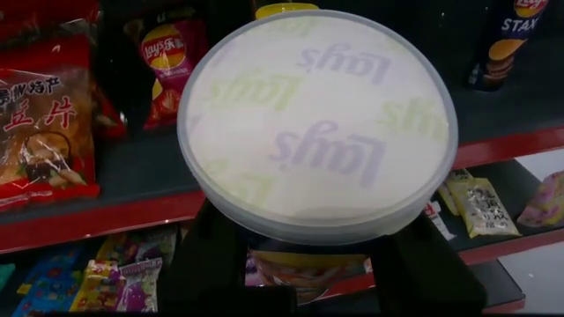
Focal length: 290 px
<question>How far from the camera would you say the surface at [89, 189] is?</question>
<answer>about 40.4 centimetres</answer>
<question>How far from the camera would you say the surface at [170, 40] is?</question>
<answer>about 47.9 centimetres</answer>
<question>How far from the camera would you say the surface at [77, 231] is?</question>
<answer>about 39.4 centimetres</answer>
